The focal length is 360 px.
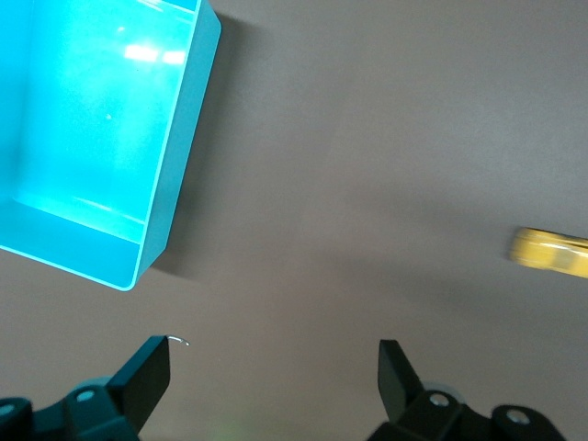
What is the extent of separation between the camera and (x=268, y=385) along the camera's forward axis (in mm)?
533

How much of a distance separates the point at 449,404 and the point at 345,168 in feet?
1.181

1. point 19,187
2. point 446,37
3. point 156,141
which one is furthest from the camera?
point 19,187

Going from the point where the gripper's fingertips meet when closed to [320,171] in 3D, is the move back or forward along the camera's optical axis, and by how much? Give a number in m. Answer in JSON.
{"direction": "forward", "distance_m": 0.279}

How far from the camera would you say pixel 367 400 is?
1.730ft

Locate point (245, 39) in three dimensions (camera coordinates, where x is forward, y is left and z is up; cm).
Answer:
(41.0, 5.9, 21.4)

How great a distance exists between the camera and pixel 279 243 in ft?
1.552

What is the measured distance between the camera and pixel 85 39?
0.425 meters

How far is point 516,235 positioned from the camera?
0.447 metres

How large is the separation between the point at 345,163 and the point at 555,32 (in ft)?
0.867

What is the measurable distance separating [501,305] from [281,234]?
308 mm

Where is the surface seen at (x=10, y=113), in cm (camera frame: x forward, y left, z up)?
(43.9, 35.6, 13.8)

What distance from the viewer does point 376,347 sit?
0.503m

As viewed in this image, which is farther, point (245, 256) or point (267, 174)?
point (245, 256)

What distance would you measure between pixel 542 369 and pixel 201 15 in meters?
0.612

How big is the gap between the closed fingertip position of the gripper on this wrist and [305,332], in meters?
0.353

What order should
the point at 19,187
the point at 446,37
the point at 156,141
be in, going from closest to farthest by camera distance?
the point at 446,37 < the point at 156,141 < the point at 19,187

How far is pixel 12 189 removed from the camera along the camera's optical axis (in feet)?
1.572

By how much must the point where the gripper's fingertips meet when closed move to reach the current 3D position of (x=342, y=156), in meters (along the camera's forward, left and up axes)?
(0.273, -0.066, 0.145)

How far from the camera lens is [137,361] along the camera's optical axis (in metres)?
0.127

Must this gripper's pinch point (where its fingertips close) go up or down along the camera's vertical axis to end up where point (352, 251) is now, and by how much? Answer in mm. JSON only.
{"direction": "up", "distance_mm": 27}

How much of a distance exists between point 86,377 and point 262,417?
283 millimetres

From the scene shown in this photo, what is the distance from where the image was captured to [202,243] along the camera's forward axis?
48.1 cm

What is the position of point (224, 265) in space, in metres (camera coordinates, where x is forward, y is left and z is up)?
(0.487, 0.099, -0.057)

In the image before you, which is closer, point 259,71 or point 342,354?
point 259,71

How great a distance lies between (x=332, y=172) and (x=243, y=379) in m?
0.336
